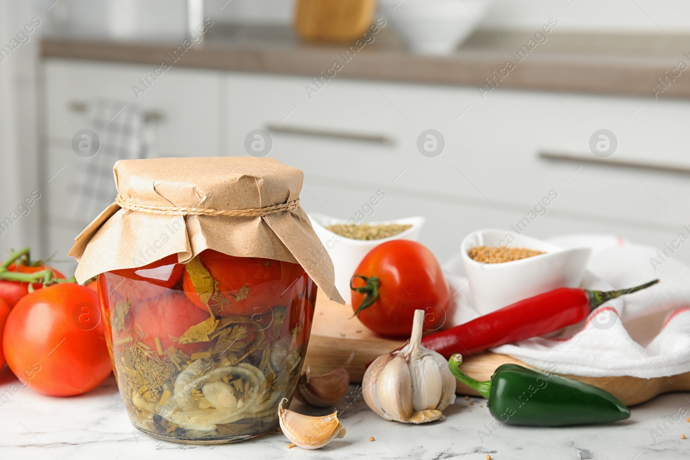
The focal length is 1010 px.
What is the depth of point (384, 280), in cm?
63.4
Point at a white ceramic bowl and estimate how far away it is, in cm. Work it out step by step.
Position in the image: (519, 271)
Opposite edges: (467, 273), (586, 264)
Apparent span = √((586 - 467)² + (273 - 264)²) = 119 px
Actual span ≈ 7.6 cm
Depth = focal length × actual span / apparent span = 1010 × 7.6 / 119 = 64.5 cm
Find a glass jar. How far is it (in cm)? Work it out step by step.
Position in the image: (208, 342)
Opposite edges: (112, 361), (311, 321)
Apparent span = √((311 - 112)² + (361 - 321)²) = 203 px
Actual span ≈ 10.2 cm
Depth = focal length × actual span / apparent span = 1010 × 10.2 / 203 = 50.7 cm
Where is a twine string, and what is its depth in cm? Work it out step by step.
Position in the image: (208, 210)
Opposite edges: (115, 201), (296, 207)
Apparent span = √((296 - 115)² + (207 - 201)²) = 181 px
Actual span ≈ 8.9 cm
Depth = focal length × actual span / apparent span = 1010 × 8.9 / 181 = 49.7 cm
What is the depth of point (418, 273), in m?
0.634
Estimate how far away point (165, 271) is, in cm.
49.4
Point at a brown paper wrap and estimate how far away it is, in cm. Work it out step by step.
Position in the image: (203, 231)
Opposite edges: (77, 237), (307, 218)
Apparent span = √((307 - 77)² + (237 - 218)²) = 231 px
Actual span ≈ 11.4 cm
Depth = focal length × actual span / apparent span = 1010 × 11.4 / 231 = 49.8 cm
